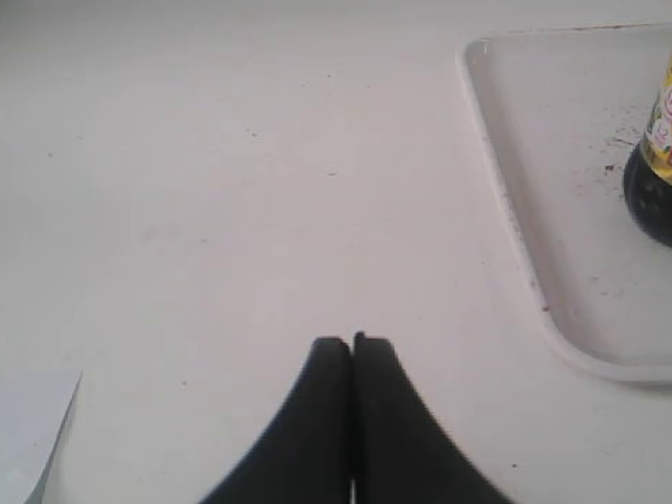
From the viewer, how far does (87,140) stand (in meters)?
0.391

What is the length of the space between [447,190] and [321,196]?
65 millimetres

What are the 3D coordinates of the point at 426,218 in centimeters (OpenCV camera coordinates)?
(4.5, -1.6, 34.1)

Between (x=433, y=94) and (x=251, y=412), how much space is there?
23.3 cm

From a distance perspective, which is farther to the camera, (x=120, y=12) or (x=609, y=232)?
(x=120, y=12)

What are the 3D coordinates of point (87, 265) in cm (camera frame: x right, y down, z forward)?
(-11.4, 0.6, 32.4)

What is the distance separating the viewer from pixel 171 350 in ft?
0.954

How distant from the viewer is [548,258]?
12.62 inches

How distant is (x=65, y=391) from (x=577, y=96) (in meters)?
0.316

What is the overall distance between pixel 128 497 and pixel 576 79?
0.335 m

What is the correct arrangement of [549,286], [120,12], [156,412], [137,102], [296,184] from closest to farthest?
[156,412], [549,286], [296,184], [137,102], [120,12]

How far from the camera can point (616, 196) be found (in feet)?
1.141

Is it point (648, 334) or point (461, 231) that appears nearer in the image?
point (648, 334)

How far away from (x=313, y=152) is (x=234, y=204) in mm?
57

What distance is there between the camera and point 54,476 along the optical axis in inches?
10.07

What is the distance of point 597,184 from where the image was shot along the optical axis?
1.161ft

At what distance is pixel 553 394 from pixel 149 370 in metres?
0.159

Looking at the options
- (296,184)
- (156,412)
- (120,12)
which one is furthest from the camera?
(120,12)

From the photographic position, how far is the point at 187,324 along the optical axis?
0.299 meters

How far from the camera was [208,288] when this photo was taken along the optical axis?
0.313 meters

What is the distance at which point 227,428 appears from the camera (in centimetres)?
26.6

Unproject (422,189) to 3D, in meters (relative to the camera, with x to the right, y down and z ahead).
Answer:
(0.045, -0.032, 0.357)

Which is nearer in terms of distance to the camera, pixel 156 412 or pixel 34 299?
pixel 156 412
